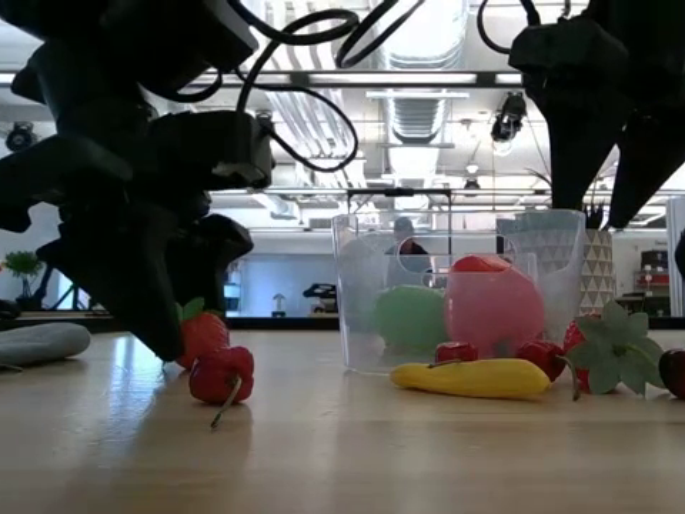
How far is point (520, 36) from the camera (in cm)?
25.8
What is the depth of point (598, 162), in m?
0.274
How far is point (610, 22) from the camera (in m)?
0.289
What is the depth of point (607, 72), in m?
0.233
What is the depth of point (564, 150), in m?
0.286
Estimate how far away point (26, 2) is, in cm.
28.5
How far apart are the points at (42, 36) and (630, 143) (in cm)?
40.8
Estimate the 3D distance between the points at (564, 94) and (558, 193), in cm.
6.1
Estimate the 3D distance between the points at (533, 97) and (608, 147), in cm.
5.3
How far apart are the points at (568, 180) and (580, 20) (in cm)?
9.0
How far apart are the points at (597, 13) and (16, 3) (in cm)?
36.3
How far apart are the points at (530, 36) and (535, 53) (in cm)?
1.2
